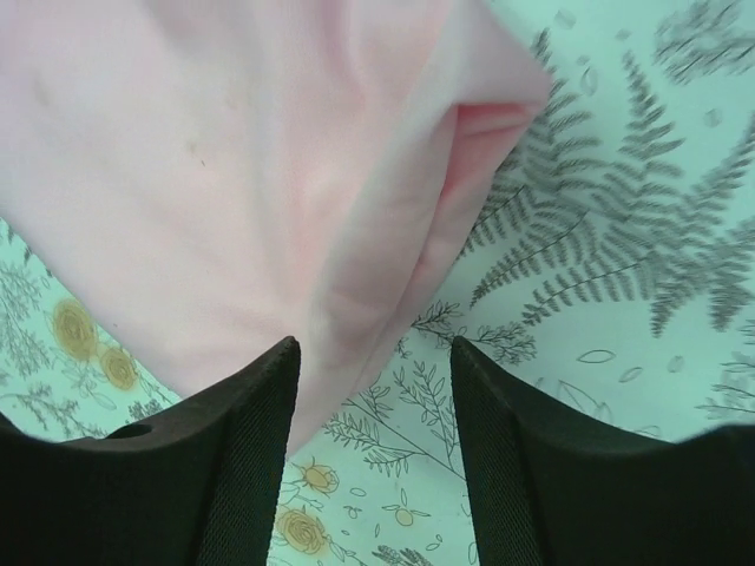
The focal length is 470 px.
Operator: What is the depth value of the pink cloth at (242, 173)? Give it in inches. Round it.
Robot: 8 in
Operator: How far does the pink cloth sit to either side of the jaws? Give it in inches. Round it.
Robot: 2 in left
